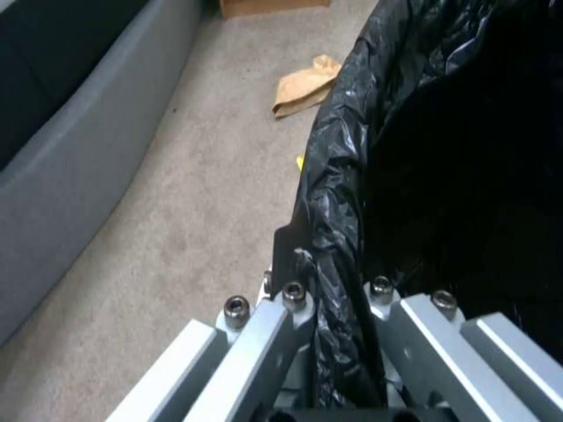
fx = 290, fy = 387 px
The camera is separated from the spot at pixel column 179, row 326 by 0.485 meters.
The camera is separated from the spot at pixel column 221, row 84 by 0.851 meters.
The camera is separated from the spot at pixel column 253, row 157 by 0.664 meters.
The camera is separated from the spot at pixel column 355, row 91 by 0.128 meters.
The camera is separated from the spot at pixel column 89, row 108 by 0.541 meters.
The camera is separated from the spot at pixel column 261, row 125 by 0.720 meters.
